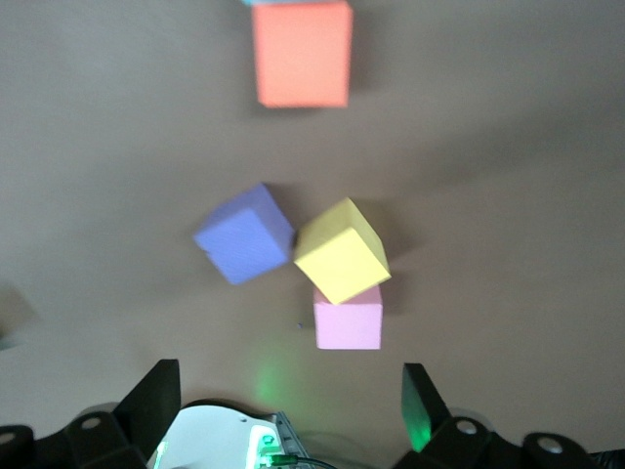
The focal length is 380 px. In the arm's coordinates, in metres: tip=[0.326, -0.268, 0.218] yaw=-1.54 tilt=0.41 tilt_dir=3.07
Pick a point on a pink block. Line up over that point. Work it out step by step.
Pink block: at (349, 317)
Going straight down, the gripper lands at: (314, 191)
Gap right in the picture: about 0.035 m
Gap up in the picture: about -0.104 m
Picture right, in the arm's axes = (cos(yaw), sin(yaw)) = (cos(-1.54), sin(-1.54)) = (0.031, -1.000)
Picture up, in the arm's axes = (-sin(yaw), cos(yaw)) = (1.000, 0.031)
Move = gap right * picture right + gap up * picture up = 0.035 * (0.031, -1.000) + (-0.104) * (1.000, 0.031) = (-0.103, -0.038) m
Target = tip + move = (0.326, -0.268) + (-0.103, -0.038) = (0.223, -0.306) m
Distance to move = sqrt((-0.103)^2 + (-0.038)^2) = 0.110 m
Already lined up (within 0.02 m)? 0.110 >= 0.02, so no
